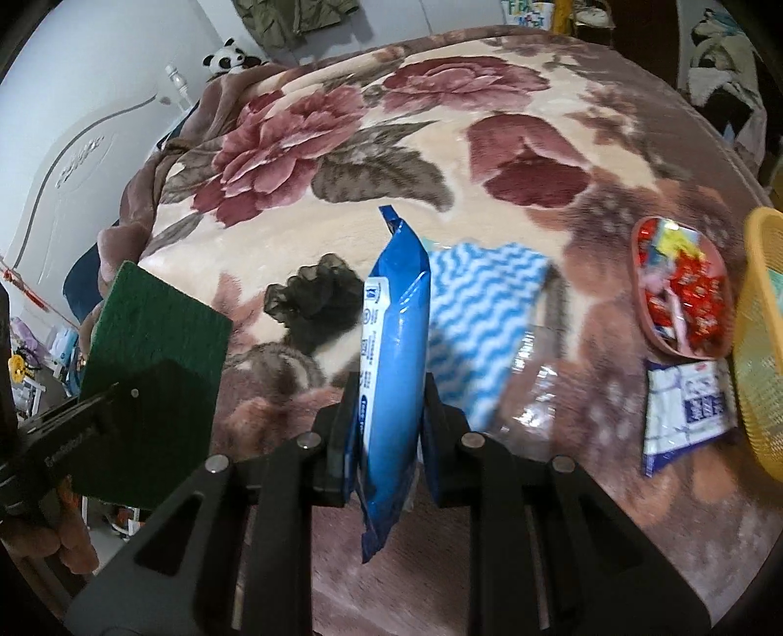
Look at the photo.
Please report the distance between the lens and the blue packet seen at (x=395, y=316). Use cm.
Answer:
around 9.2cm
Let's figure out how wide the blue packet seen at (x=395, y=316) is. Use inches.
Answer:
around 0.8in
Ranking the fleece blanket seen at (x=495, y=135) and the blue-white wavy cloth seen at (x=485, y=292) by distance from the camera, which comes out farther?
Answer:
the fleece blanket
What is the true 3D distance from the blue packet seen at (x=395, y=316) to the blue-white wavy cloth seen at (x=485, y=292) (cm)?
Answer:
around 13.6cm
